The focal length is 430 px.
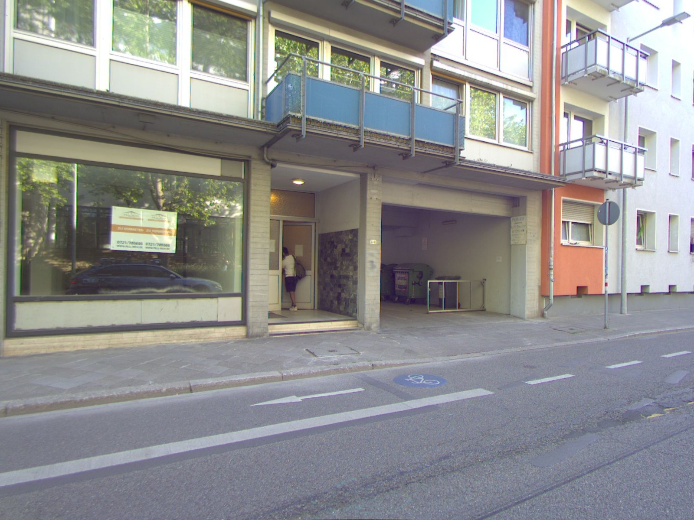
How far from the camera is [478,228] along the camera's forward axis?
13687 millimetres

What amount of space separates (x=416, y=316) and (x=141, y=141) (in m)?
7.06

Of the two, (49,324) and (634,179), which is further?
(634,179)

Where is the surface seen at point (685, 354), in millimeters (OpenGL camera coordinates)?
(6100, -1638, -7442)

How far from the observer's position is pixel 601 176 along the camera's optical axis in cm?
1153

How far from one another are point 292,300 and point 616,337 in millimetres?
7678

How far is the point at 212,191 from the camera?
32.5 ft

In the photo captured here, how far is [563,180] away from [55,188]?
13.3 metres

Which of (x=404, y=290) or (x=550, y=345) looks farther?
(x=404, y=290)

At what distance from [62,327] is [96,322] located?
1.53 ft

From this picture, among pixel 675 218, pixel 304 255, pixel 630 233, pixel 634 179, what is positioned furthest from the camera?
pixel 675 218

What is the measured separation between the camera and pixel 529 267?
12017mm

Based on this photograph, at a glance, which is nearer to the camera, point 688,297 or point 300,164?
point 300,164

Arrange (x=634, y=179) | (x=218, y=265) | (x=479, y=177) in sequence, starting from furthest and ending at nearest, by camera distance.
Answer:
1. (x=634, y=179)
2. (x=479, y=177)
3. (x=218, y=265)

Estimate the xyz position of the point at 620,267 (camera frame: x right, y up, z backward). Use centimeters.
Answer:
(890, -24, -1354)

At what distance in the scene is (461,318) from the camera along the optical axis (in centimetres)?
1094

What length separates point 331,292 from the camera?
10.6m

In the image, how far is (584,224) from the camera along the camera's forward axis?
1371cm

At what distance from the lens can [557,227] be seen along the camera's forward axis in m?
12.3

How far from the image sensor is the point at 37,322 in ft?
22.4

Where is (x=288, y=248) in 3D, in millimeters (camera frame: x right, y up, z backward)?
(-1578, 308, -11612)

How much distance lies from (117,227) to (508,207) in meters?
10.00

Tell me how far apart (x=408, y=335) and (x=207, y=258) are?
19.2 ft
